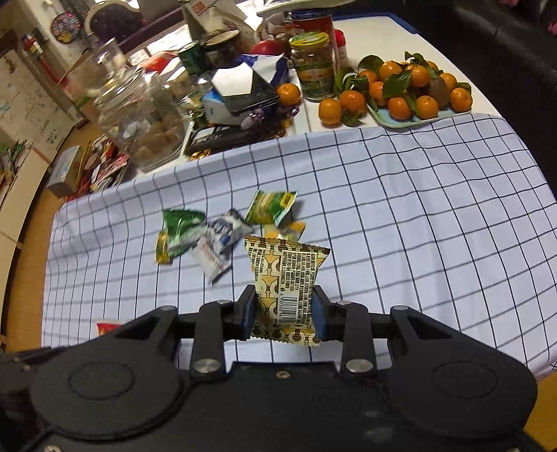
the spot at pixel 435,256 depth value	25.9cm
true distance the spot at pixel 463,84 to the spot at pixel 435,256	32.2cm
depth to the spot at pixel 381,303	25.5cm
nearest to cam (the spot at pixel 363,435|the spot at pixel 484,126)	the spot at pixel 363,435
